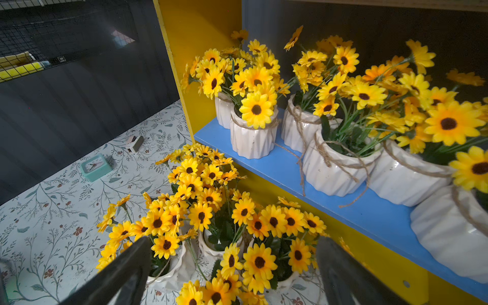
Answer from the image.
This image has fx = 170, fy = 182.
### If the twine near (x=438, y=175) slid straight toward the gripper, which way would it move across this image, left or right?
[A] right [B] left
B

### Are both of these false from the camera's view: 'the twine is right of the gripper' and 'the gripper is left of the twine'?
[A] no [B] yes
A

